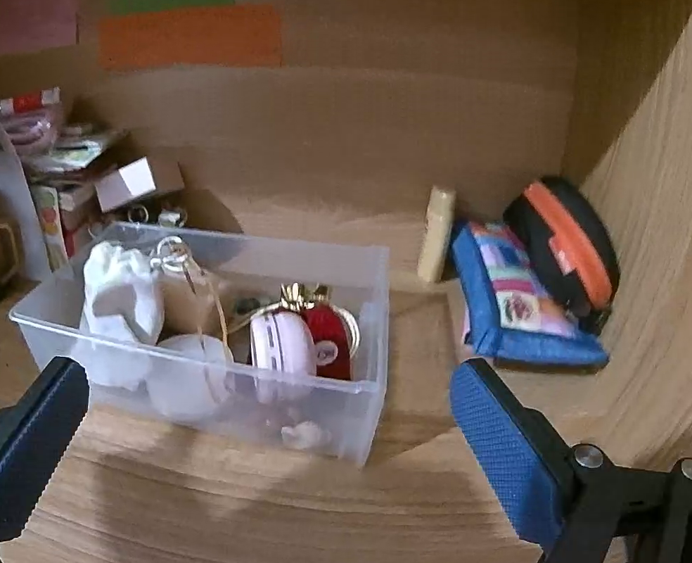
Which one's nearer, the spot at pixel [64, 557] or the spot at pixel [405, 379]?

the spot at pixel [64, 557]

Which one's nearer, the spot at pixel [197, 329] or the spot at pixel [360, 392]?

the spot at pixel [360, 392]

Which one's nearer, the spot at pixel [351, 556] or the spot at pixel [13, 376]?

the spot at pixel [351, 556]

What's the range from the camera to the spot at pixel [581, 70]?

36.8 cm

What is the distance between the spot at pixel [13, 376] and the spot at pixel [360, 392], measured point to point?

28.3 cm

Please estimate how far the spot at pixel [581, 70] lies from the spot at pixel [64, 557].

58.5 cm

